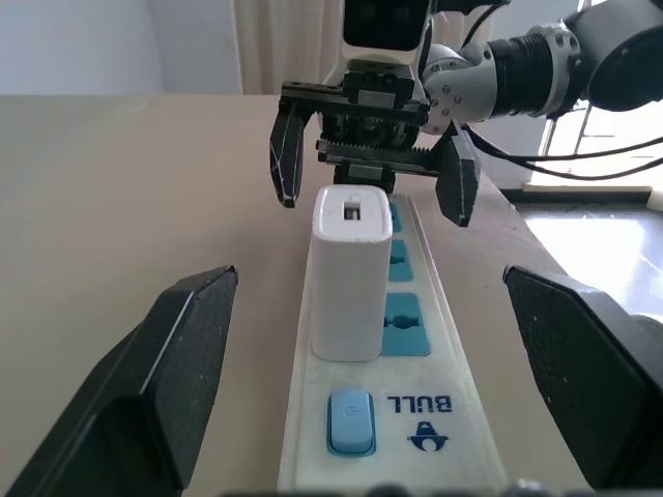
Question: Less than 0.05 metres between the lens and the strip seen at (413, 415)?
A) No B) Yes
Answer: A) No

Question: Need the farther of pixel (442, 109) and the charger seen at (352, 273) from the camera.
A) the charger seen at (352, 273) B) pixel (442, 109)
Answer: B) pixel (442, 109)

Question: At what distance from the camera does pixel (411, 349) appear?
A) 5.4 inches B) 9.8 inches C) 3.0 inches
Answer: A) 5.4 inches

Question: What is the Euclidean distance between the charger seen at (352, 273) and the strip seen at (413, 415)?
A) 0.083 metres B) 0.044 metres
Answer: B) 0.044 metres

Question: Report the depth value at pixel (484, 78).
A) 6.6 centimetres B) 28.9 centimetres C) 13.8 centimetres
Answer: B) 28.9 centimetres

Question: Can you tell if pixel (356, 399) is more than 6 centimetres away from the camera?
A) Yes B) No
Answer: A) Yes

